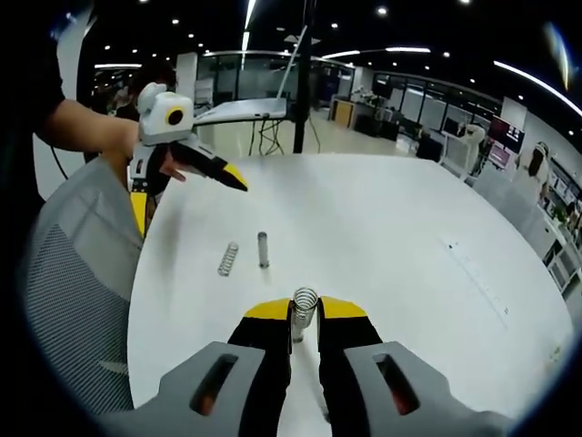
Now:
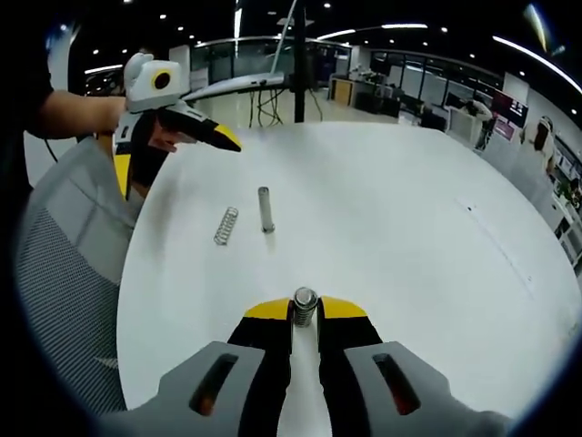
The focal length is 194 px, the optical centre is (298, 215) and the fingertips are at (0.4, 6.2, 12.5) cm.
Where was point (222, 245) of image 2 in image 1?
[224, 276]
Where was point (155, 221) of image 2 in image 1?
[164, 244]
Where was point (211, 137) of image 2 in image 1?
[220, 175]
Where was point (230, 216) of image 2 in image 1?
[232, 250]
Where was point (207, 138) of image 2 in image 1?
[216, 175]
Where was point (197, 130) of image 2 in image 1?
[207, 166]
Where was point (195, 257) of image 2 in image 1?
[201, 283]
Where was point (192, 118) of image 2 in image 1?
[202, 155]
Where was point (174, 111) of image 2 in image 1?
[185, 145]
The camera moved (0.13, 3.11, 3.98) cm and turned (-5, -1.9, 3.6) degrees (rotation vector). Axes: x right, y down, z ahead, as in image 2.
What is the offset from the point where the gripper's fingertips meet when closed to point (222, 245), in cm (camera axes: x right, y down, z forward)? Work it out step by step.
Same point in image 1: (224, 276)
Lens distortion: too large to triangulate
Depth by eye ≈ 21.0 cm
Right of the camera ≈ -8.8 cm
Down from the camera ≈ 3.4 cm
From the fingertips = (right, down, depth) − fingertips = (-8.8, 3.4, 21.0) − (0.4, 6.2, 12.5) = (-9.2, -2.8, 8.5) cm
Between the fingers? no
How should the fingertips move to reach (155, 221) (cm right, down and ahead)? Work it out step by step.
Same point in image 1: (164, 244)
Lens distortion: too large to triangulate
Depth by eye ≈ 23.3 cm
Right of the camera ≈ -21.4 cm
Down from the camera ≈ 1.0 cm
From the fingertips = (right, down, depth) − fingertips = (-21.4, 1.0, 23.3) − (0.4, 6.2, 12.5) = (-21.8, -5.2, 10.8) cm
Between the fingers? no
